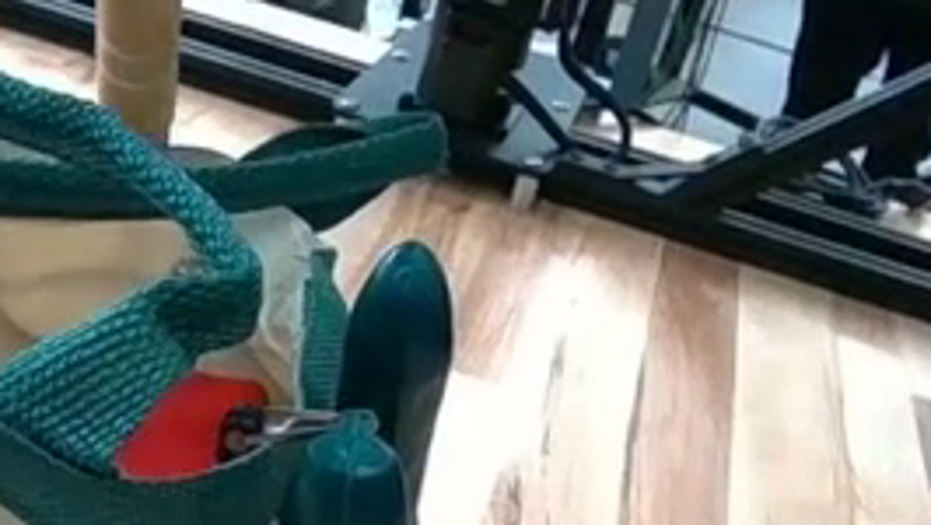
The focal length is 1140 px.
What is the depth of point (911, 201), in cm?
75.4
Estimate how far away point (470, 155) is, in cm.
63.0
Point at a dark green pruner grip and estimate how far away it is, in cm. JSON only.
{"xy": [404, 306], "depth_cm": 15.2}
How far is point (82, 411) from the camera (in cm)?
14.0
